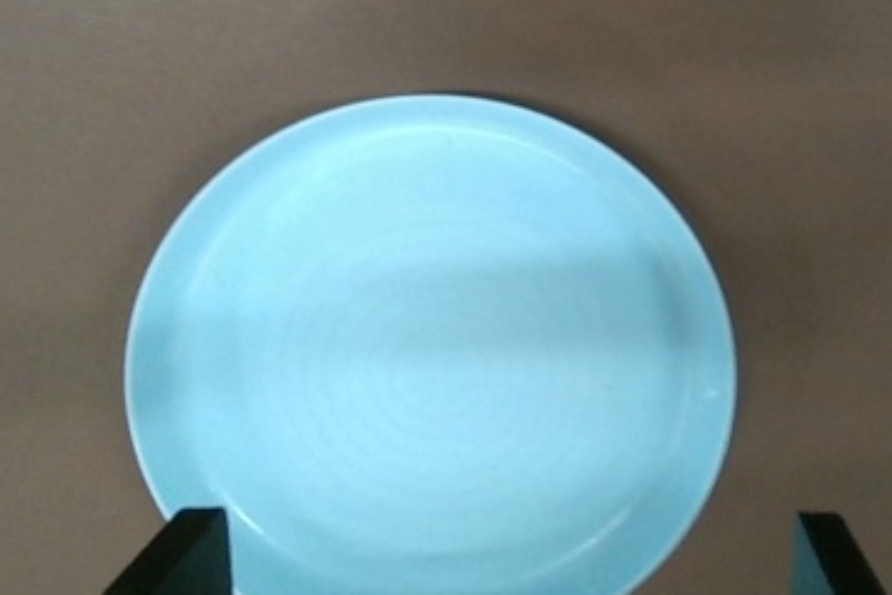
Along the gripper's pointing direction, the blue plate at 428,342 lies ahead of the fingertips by 0.143m.
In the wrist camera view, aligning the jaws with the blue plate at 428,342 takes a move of 0.036m to the left and 0.005m up.
